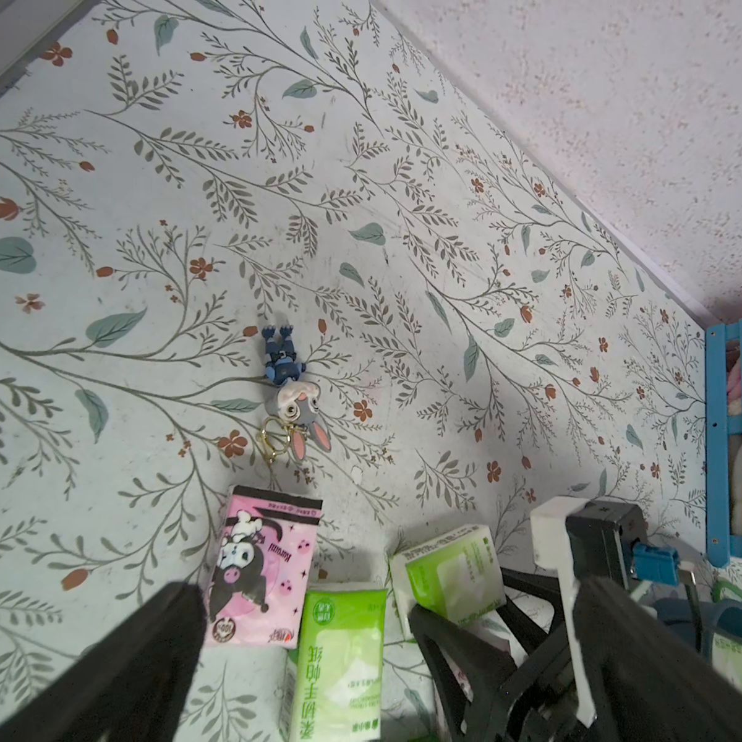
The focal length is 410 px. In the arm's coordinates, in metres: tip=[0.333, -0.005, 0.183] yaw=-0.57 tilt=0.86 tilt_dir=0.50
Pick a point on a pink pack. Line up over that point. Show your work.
Pink pack: pixel (258, 564)
Spot straight below the gripper: (261, 533)
Error right in the image: about 0.000 m
Error up in the image: about -0.015 m
Image right, in the arm's axes = (cos(yaw), sin(yaw)) = (cos(-0.57), sin(-0.57)) = (0.842, -0.540)
Image up, in the arm's axes = (-sin(yaw), cos(yaw)) = (0.540, 0.842)
Move = error right * image right + error up * image up = 0.000 * (0.842, -0.540) + (-0.015) * (0.540, 0.842) = (-0.008, -0.013) m
Target = tip + move = (0.333, -0.005) + (-0.008, -0.013) = (0.325, -0.018) m
Distance to move = sqrt((-0.008)^2 + (-0.013)^2) = 0.015 m
Lined up before the move (within 0.02 m)? 0.015 < 0.02, so yes
